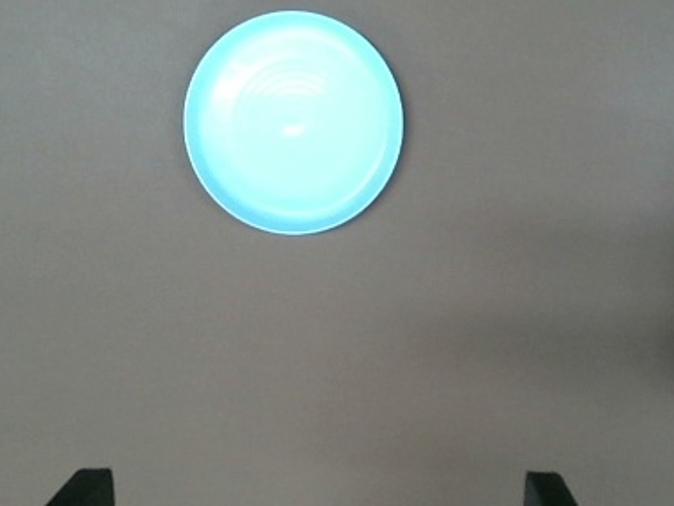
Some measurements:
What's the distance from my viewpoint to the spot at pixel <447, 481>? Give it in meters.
Along the camera's viewing axis, the spot at pixel <447, 481> is 0.648 meters out.
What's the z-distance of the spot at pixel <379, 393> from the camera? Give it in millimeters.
The estimated depth of the spot at pixel <379, 393> from the camera is 638 millimeters.
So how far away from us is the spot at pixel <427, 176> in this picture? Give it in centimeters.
Measured from the camera, the spot at pixel <427, 176> is 60.1 centimeters away.
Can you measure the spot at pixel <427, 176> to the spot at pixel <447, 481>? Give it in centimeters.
The 3D distance between the spot at pixel <427, 176> and the spot at pixel <447, 481> comes to 28.5 centimeters.
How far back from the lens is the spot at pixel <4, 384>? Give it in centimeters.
The z-distance from the camera to the spot at pixel <4, 384> is 66.7 centimeters.
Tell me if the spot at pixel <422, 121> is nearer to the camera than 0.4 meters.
No
